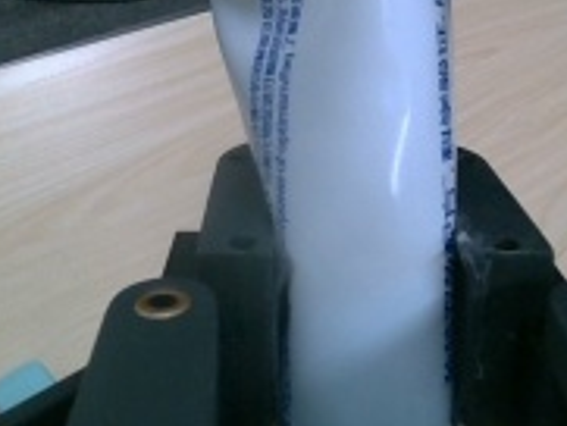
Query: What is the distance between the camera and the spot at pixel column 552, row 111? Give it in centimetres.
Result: 45.8 cm
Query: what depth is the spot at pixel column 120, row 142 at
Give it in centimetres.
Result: 36.7 cm
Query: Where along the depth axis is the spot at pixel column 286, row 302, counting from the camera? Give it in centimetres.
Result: 8.3 cm
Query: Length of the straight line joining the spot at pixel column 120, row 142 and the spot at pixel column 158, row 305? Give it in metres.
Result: 0.306 m
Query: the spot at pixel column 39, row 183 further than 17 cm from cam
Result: Yes
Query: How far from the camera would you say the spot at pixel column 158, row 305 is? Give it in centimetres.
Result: 7.4 cm
